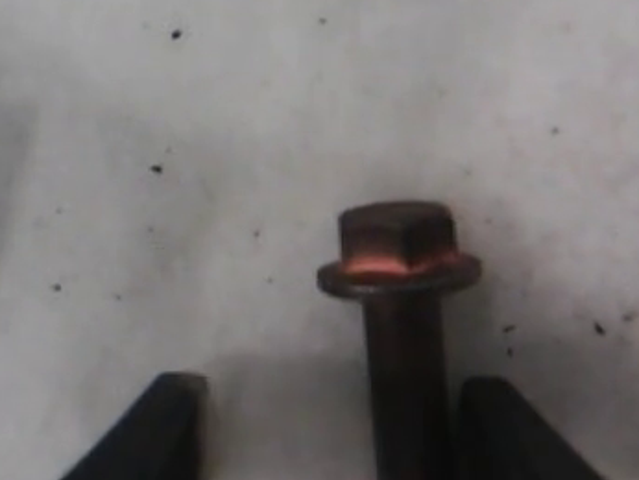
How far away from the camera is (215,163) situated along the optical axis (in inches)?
4.90

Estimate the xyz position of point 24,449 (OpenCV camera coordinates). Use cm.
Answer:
(-4.2, 3.0, 13.2)

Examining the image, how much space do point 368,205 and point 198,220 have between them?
0.078 feet

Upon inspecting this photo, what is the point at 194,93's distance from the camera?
0.405 ft

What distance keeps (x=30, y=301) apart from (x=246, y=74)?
0.145 feet

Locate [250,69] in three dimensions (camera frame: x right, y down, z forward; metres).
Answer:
(-0.009, -0.023, 0.122)

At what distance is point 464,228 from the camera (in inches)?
4.83

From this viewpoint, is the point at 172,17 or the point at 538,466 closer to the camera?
the point at 538,466

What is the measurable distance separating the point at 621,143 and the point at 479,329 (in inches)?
1.22

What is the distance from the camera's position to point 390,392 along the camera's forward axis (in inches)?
4.49

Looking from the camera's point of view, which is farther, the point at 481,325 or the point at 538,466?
the point at 481,325

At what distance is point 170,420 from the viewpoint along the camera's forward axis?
3.93 inches

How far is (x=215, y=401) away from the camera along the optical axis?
12.9cm

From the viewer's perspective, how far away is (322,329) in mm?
126

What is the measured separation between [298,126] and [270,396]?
0.123 ft

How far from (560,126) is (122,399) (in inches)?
2.79

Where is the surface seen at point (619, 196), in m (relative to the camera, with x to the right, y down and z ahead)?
(0.039, -0.006, 0.120)

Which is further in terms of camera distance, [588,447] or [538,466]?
[588,447]

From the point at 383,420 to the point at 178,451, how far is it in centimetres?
2.9

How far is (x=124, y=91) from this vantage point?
4.90 inches

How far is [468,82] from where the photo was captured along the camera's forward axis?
0.12 m
